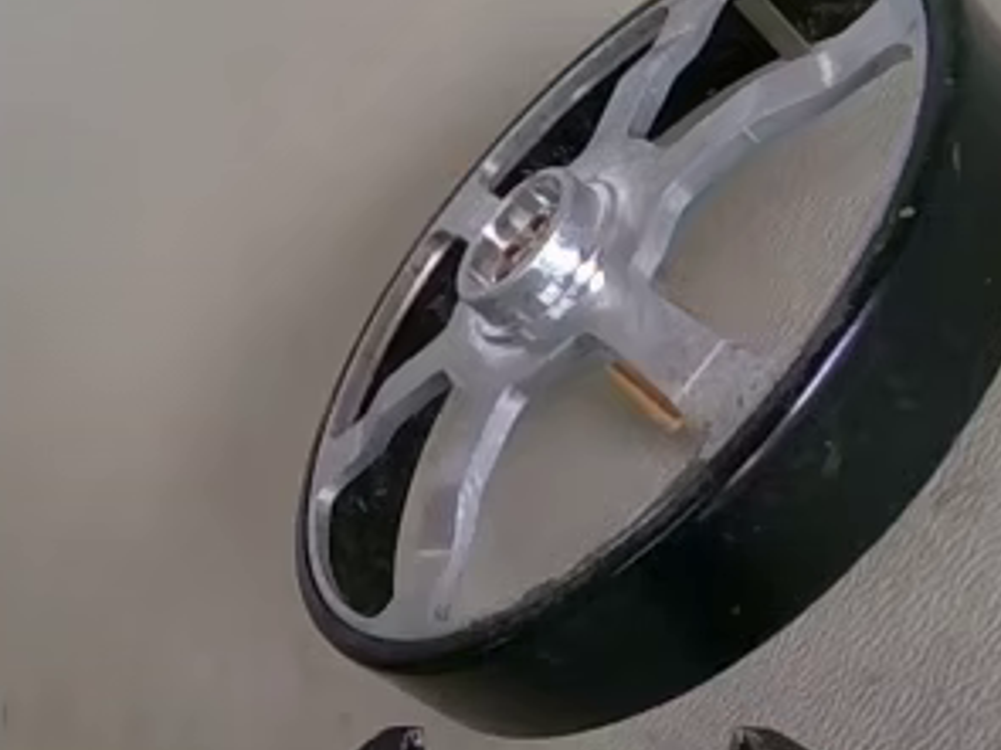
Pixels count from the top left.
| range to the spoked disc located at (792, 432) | 4.1 in |
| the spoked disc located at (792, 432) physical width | 3.1 in |
